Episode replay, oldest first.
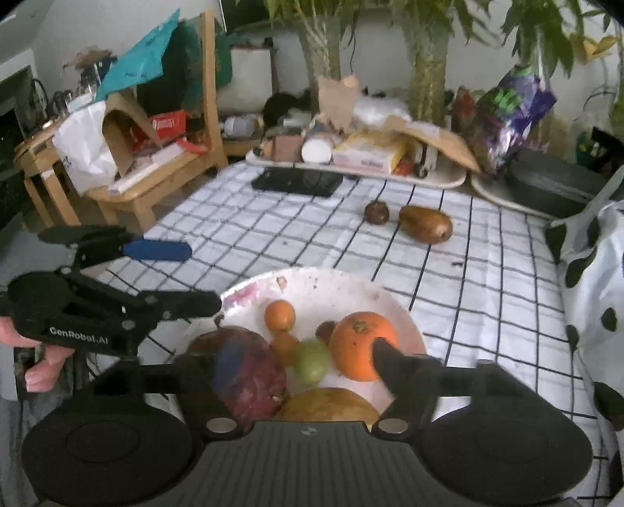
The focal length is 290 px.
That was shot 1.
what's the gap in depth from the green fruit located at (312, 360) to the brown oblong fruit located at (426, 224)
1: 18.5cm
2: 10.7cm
2
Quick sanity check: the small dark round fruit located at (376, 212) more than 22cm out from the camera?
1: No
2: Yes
2
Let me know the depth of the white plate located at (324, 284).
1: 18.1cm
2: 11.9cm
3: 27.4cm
3
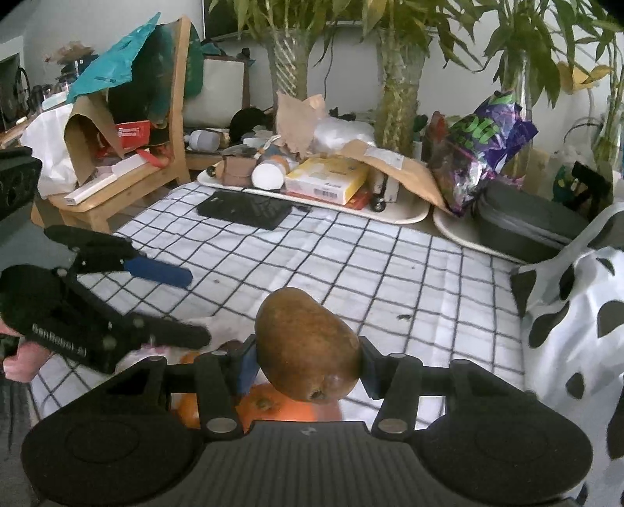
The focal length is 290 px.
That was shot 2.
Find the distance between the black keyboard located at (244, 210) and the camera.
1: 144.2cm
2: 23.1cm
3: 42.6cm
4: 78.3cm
3
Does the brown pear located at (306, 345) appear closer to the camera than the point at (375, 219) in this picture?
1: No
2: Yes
2
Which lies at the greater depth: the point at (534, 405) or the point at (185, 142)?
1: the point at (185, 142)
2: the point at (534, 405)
1
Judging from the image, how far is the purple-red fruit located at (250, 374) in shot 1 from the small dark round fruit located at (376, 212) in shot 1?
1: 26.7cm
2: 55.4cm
1
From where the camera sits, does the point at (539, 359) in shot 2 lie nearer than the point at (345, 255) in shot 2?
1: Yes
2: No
1
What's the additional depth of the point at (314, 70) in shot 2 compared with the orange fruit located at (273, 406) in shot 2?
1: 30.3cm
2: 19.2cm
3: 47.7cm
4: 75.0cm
4
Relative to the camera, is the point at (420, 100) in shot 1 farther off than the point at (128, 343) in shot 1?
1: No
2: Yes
2
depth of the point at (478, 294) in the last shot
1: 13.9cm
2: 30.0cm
2
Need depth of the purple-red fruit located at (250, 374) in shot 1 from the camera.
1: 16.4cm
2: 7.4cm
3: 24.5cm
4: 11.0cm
1
